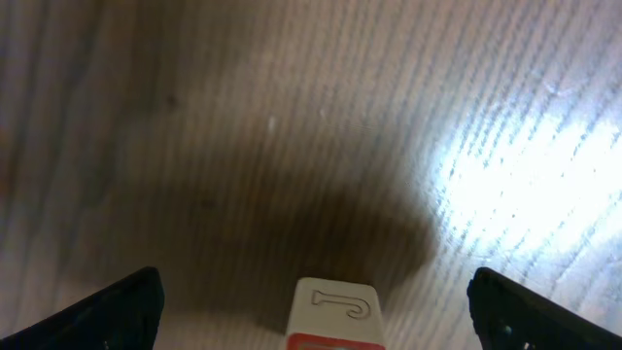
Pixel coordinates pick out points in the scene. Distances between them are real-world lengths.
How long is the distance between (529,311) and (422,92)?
0.216 feet

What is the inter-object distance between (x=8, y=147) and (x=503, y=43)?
0.17 m

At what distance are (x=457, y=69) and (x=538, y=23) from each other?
26 mm

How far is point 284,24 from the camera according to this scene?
0.324 ft

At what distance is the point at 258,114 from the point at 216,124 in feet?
0.05

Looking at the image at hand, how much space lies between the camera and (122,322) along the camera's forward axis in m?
0.08

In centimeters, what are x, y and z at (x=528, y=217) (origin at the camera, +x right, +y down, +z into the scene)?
(7.3, 1.4, 10.6)

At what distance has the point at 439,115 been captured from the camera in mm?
101

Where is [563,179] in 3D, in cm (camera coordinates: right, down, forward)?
(8.2, 0.1, 10.3)

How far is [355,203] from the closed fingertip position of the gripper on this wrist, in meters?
0.03

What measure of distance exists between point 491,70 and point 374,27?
0.126 ft

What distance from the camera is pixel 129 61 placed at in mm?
105

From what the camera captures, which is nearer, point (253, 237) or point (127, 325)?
point (127, 325)

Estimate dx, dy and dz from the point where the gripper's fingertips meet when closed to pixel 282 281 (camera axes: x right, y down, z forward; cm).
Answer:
(-1.1, 0.6, 2.3)

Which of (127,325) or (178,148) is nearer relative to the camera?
(127,325)

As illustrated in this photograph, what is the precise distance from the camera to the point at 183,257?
0.391ft

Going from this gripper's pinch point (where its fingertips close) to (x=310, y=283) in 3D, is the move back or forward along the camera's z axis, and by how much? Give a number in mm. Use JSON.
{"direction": "forward", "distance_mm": 19}

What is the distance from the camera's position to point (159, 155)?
111 millimetres

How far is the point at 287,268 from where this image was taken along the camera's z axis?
11.7cm

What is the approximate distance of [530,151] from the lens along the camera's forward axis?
102 mm

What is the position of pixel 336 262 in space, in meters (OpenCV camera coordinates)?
(0.008, 0.032, 0.115)

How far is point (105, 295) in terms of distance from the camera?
0.07 metres

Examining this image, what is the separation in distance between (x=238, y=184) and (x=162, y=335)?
0.241ft

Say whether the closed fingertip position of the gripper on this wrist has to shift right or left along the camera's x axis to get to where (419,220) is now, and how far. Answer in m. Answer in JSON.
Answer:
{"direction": "right", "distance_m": 0.038}
